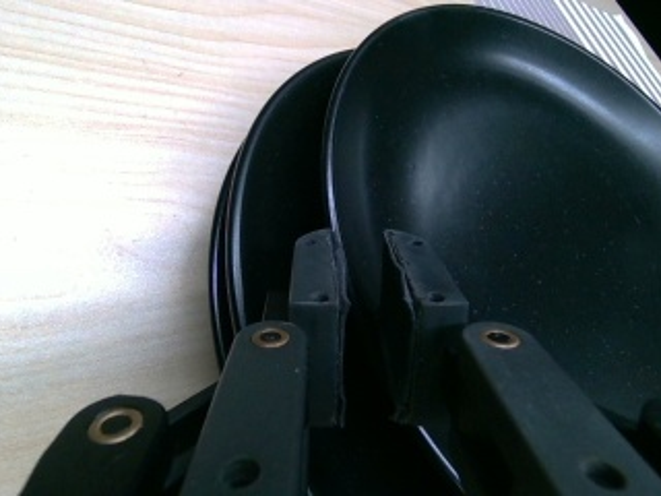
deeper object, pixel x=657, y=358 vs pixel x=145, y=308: pixel x=657, y=358
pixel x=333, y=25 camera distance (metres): 0.240
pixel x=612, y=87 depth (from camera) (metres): 0.214
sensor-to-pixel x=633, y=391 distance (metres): 0.176
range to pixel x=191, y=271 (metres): 0.138
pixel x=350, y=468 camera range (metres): 0.091
